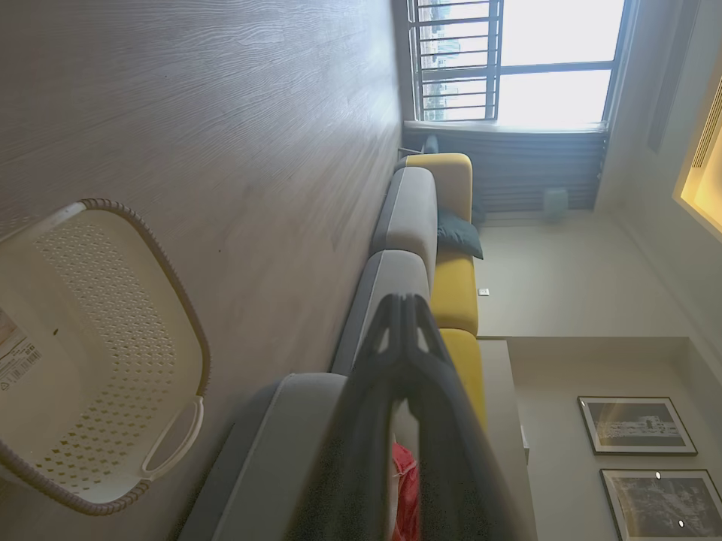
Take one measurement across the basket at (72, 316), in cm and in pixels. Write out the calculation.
Actual size: about 27.6 cm
Endpoints: (72, 204), (72, 508)
Apparent size = 508 - 204 = 304 px
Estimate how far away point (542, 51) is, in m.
3.815
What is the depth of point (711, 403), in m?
2.525
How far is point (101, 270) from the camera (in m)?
0.432
